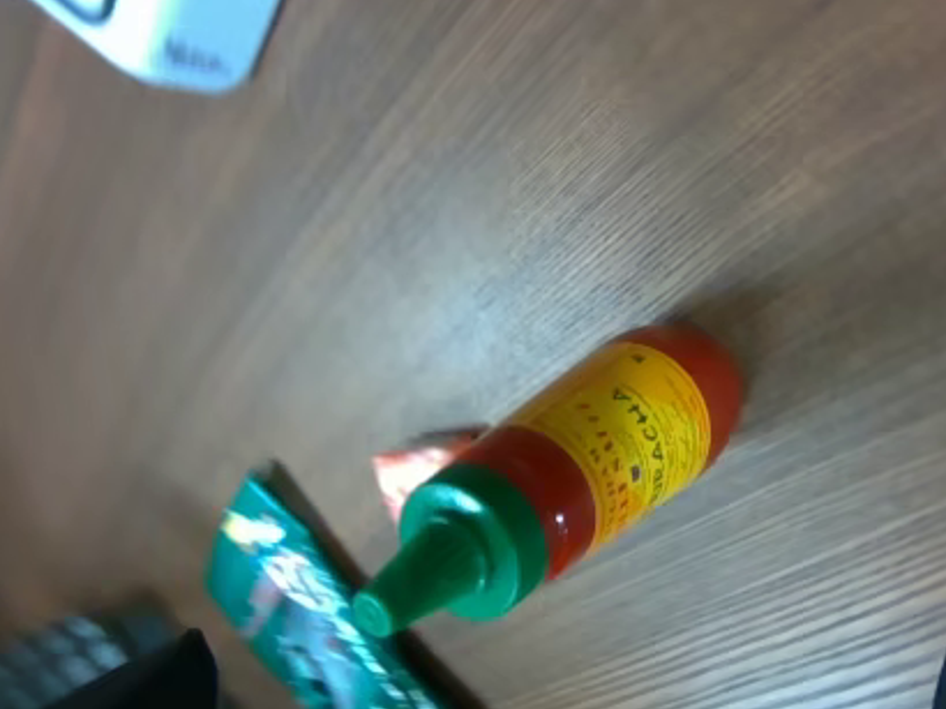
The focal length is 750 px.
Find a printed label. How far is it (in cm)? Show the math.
Position in the image: (624, 414)
Edges: (573, 372), (665, 499)
Apparent size = sqrt((665 - 573)**2 + (499 - 372)**2) = 157 px
Actual size ~ 5.1 cm
Distance from the camera = focal length * actual size / apparent size = 750 * 5.1 / 157 = 24.4 cm
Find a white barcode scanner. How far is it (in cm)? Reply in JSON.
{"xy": [183, 35], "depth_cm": 34.6}
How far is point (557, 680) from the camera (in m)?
0.409
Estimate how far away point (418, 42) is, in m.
0.335
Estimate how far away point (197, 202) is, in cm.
44.5
